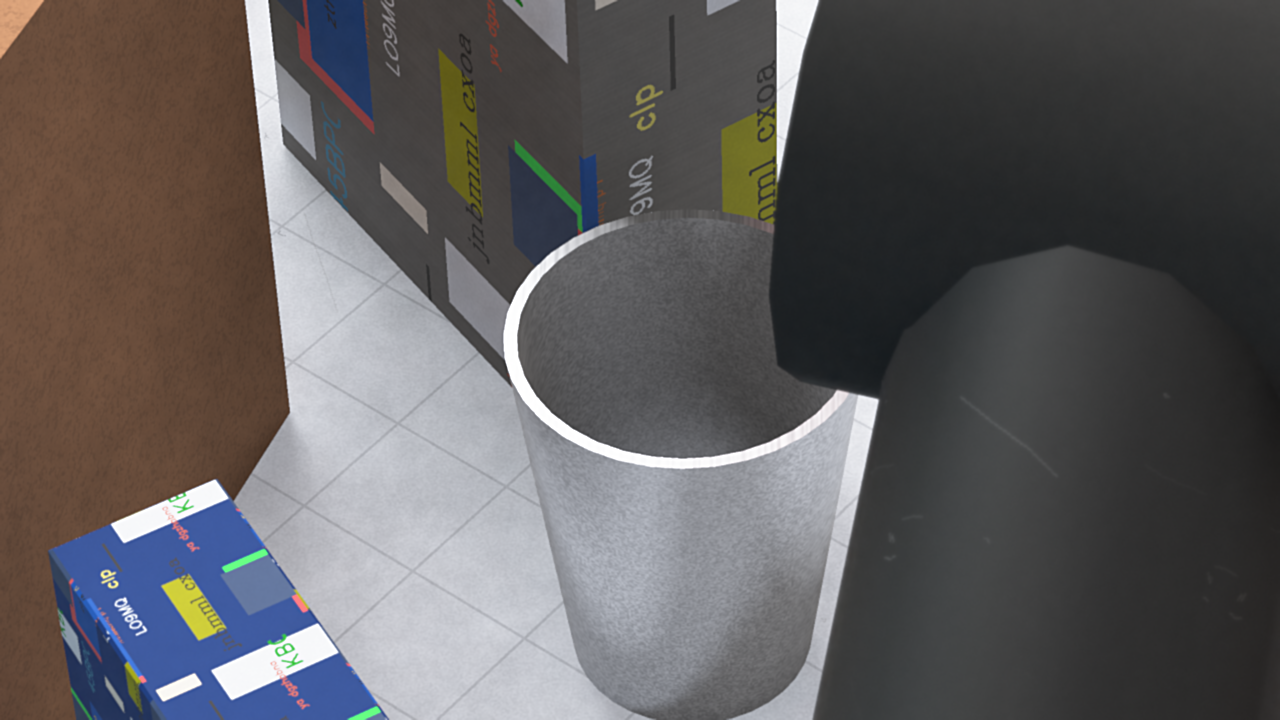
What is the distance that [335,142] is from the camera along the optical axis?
1309mm

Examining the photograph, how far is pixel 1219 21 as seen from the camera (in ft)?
2.025

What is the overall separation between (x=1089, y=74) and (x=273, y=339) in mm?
648

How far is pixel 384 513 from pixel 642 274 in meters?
0.116

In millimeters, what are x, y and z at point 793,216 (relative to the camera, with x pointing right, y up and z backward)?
(20, 19, -629)

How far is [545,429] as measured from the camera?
44.10 inches

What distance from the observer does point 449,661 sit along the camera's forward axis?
1.209 metres

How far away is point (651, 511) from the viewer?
1121mm

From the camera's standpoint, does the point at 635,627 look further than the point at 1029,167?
Yes

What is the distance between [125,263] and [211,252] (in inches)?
2.06

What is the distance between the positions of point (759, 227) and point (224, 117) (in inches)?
5.34

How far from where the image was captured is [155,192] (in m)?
1.146

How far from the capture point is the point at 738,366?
1.191m

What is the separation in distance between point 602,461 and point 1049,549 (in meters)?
0.513

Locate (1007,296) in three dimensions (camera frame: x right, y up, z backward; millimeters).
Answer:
(48, 8, -620)

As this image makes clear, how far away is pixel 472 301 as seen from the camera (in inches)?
50.11

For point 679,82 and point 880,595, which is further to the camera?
point 679,82

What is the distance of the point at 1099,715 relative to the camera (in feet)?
1.952

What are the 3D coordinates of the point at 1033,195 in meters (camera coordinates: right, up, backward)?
(0.051, 0.021, -0.619)

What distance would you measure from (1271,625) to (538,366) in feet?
1.830
